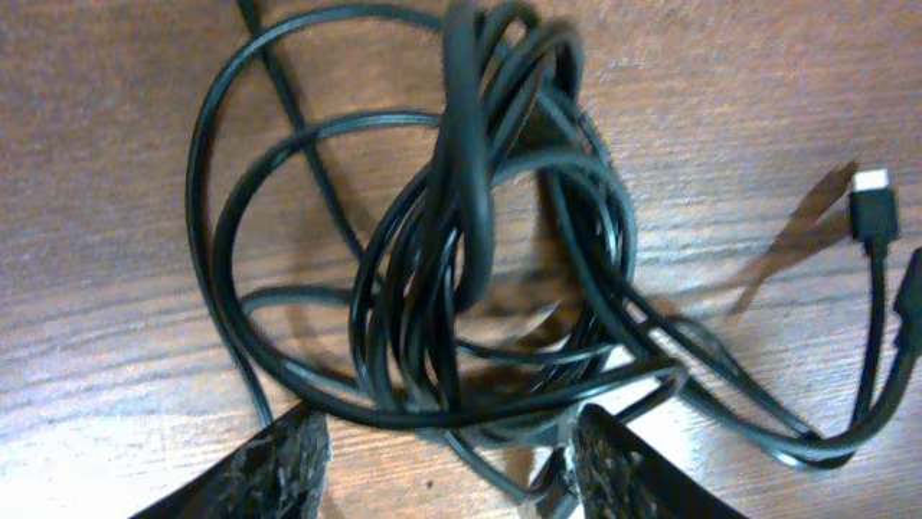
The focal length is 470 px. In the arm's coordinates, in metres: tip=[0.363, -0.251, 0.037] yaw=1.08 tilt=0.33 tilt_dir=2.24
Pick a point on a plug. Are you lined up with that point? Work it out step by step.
Plug: at (872, 199)
Where the gripper would land: (438, 351)
Offset right in the image ≈ 0.135 m
Offset up in the image ≈ 0.046 m
Image right, in the arm's axes = (cos(yaw), sin(yaw)) = (cos(1.08), sin(1.08)) = (0.471, 0.882)
Image up, in the arm's axes = (-sin(yaw), cos(yaw)) = (-0.882, 0.471)
Move = offset right × image right + offset up × image up = 0.135 × (0.471, 0.882) + 0.046 × (-0.882, 0.471) = (0.023, 0.141) m
Target = tip + move = (0.363, -0.251) + (0.023, 0.141) = (0.386, -0.110) m
Distance to move = √(0.023² + 0.141²) = 0.143 m
Lined up (within 0.02 m)? 0.143 ≥ 0.02, so no
